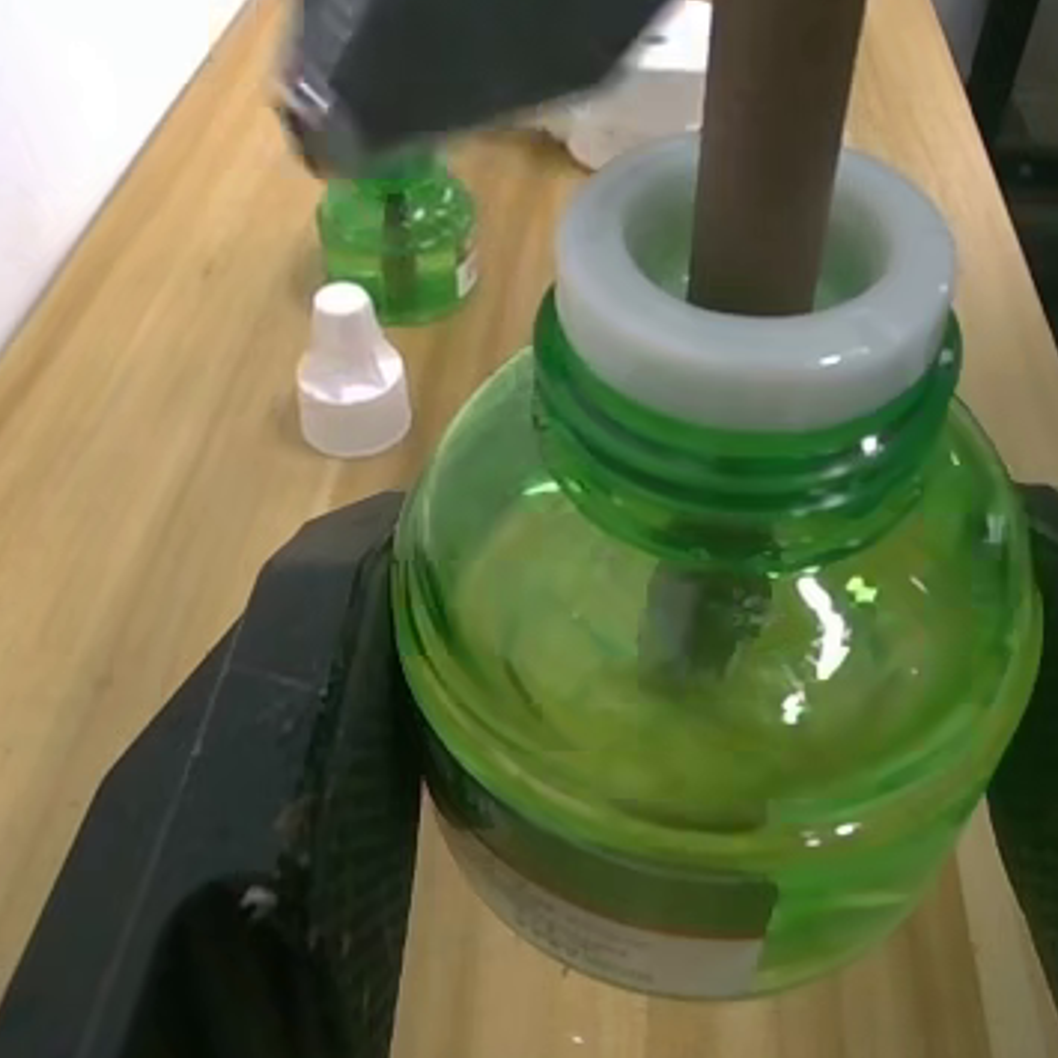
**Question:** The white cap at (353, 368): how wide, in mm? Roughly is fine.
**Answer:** 27 mm

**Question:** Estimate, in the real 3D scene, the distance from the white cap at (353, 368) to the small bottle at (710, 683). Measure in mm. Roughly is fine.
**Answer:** 232 mm

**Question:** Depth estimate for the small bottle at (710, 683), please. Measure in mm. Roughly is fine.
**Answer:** 66 mm

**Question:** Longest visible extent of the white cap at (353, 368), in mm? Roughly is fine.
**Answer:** 44 mm

